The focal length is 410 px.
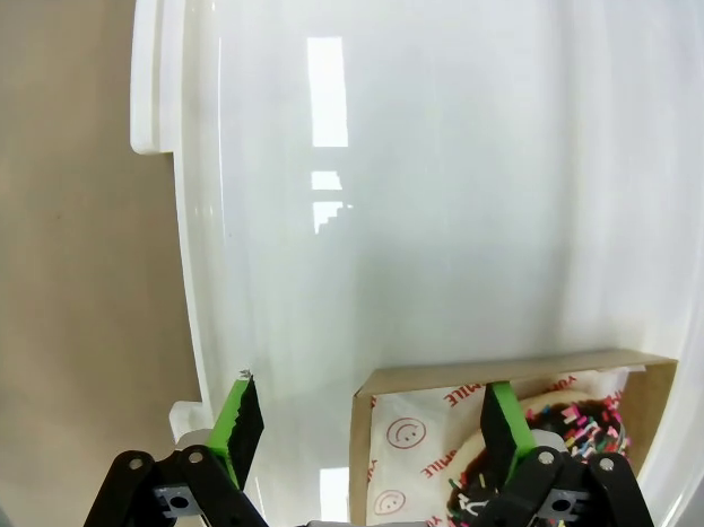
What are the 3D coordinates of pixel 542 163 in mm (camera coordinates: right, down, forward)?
(75, -40, 145)

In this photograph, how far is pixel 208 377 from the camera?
15.3 cm

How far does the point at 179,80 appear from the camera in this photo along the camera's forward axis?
0.123 meters

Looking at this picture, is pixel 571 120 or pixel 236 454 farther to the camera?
pixel 571 120

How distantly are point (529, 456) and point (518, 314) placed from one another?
0.258 ft

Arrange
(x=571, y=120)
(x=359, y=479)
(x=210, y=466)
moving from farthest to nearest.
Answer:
(x=359, y=479), (x=571, y=120), (x=210, y=466)

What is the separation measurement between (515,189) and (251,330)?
4.63 inches

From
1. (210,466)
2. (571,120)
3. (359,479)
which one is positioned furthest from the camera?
(359,479)

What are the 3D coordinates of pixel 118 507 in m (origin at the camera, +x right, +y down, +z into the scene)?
(-0.054, 0.056, 0.071)

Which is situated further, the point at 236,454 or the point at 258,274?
the point at 258,274

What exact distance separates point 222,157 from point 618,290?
0.177 metres

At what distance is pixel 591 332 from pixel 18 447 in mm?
350

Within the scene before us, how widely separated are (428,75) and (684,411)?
23.6 cm

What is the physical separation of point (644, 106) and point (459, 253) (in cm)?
11.1

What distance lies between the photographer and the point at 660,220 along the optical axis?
150 millimetres

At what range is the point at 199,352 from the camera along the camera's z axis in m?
0.145

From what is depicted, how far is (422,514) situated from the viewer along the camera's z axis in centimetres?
18.1

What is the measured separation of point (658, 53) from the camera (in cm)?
13.2

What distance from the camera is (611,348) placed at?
16.4 cm

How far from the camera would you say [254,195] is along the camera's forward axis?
0.148m

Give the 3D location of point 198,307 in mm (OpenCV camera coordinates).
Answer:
(-58, 16, 146)

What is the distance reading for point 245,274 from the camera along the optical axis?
0.154 metres

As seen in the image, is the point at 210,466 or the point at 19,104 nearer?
the point at 210,466
